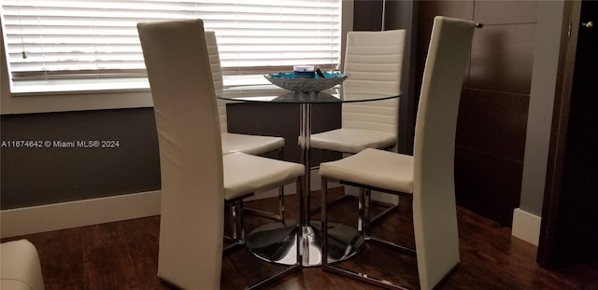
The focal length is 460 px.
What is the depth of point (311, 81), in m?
2.104
